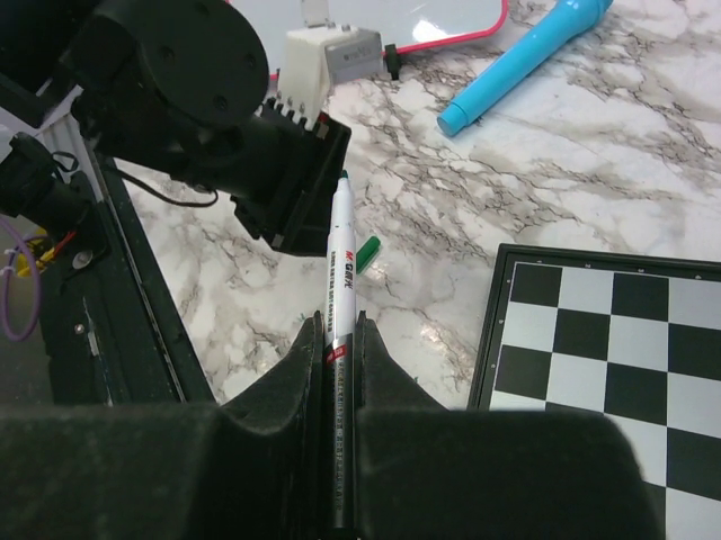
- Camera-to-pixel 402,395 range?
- 8 centimeters
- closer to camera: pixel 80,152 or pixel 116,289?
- Pixel 116,289
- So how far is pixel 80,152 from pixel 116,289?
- 32 centimeters
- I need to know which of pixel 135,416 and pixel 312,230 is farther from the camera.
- Pixel 312,230
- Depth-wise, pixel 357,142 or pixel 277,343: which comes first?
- Pixel 277,343
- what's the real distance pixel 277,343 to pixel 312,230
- 14 centimeters
